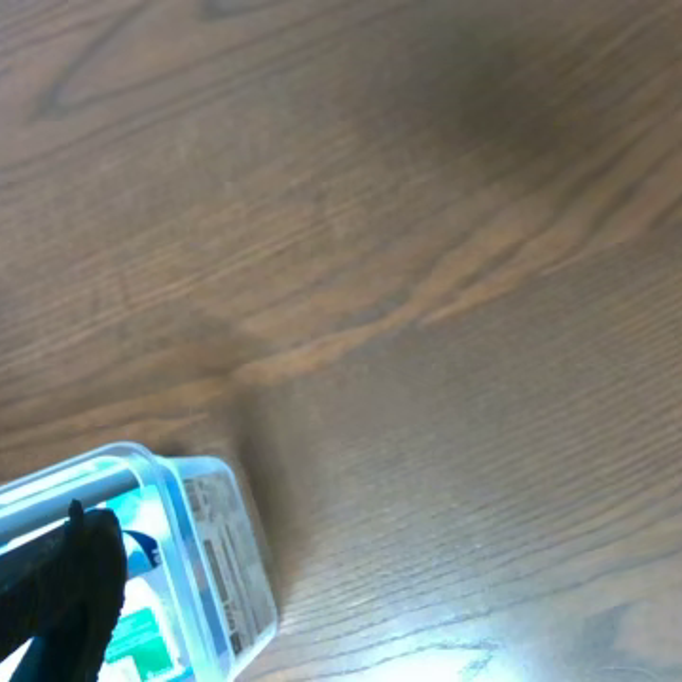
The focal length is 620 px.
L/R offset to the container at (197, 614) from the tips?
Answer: left: 4.2 inches
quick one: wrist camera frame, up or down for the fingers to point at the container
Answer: down
